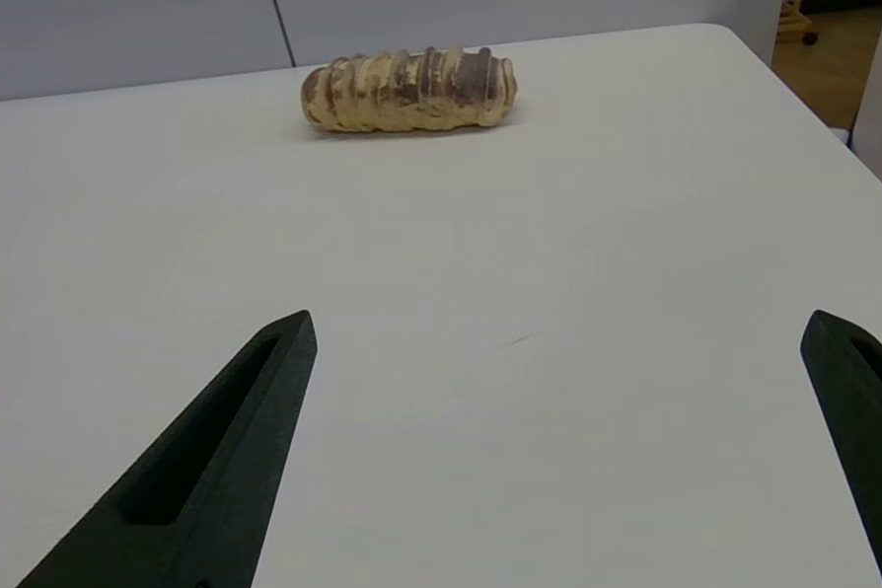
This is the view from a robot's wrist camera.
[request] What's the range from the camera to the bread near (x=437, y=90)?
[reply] 43.8 cm
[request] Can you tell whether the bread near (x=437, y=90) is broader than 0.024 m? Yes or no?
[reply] yes
